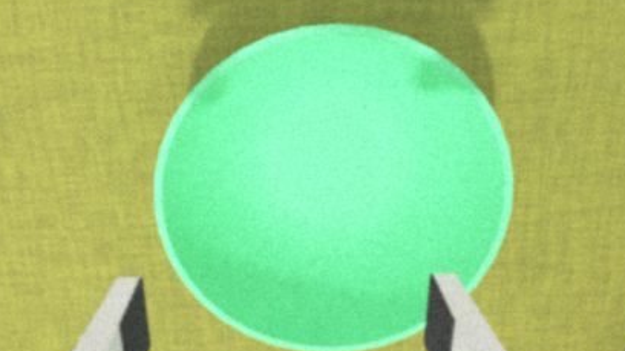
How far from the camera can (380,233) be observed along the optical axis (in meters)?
0.261

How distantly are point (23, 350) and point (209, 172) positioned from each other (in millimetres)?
167

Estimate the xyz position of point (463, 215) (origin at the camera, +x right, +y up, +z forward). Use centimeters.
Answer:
(6.8, -1.7, 23.6)

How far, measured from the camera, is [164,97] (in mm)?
240

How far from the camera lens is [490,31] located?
235mm

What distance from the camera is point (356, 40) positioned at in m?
0.198

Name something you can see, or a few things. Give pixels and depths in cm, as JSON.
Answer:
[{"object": "bowl", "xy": [331, 186], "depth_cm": 25.7}]

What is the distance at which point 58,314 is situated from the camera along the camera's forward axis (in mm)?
284

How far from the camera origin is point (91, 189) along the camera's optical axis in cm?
25.6

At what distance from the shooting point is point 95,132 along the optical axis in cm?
24.5

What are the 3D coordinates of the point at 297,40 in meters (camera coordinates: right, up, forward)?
(-0.006, 0.053, 0.194)

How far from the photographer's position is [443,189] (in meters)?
0.243
